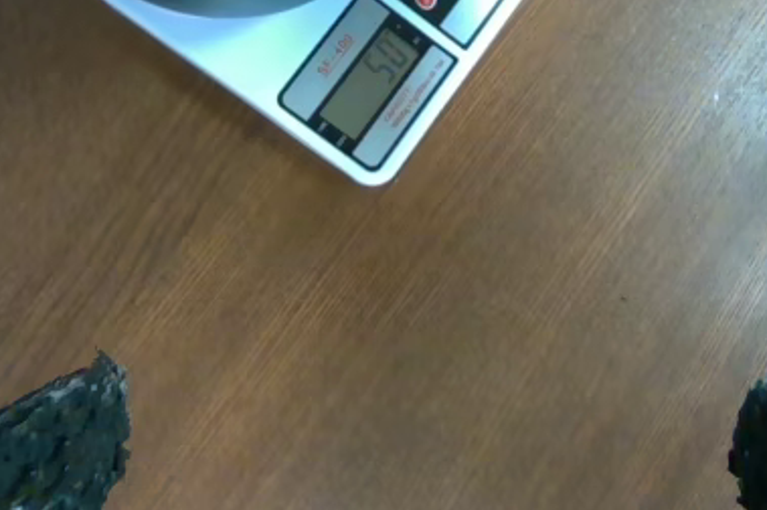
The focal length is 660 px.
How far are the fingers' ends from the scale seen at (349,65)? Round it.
Distance is 0.23 metres.
